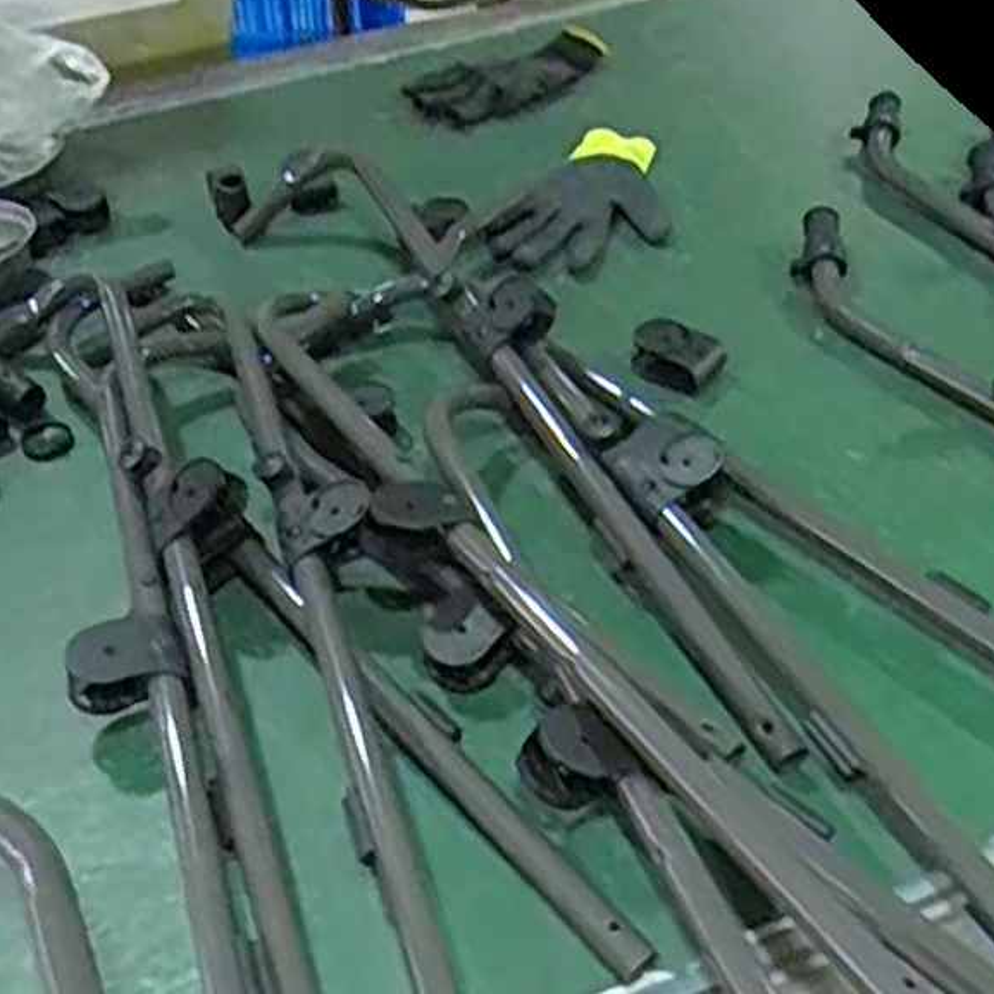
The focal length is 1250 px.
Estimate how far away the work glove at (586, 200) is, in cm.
104.7
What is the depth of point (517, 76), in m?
1.247
